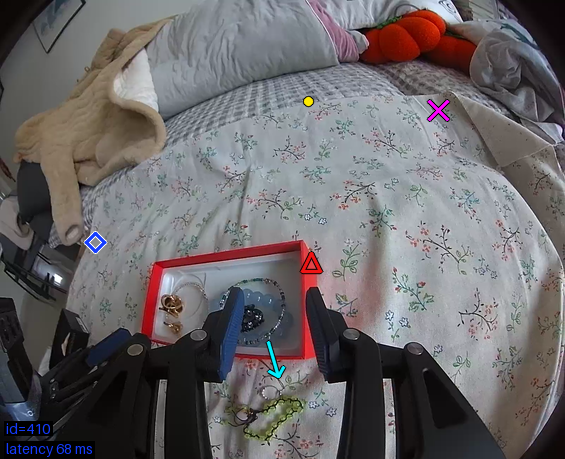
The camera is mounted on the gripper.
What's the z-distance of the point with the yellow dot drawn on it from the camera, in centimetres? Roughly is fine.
35 cm
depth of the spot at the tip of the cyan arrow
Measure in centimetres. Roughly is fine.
18 cm
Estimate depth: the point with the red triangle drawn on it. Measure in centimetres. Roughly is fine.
20 cm
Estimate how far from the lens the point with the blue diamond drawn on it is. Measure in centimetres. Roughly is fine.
46 cm
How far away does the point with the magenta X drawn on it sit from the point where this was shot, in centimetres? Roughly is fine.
26 cm
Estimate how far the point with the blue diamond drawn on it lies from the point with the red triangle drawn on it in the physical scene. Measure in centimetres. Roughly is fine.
60 cm
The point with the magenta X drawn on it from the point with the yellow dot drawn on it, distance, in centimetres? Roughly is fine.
25 cm
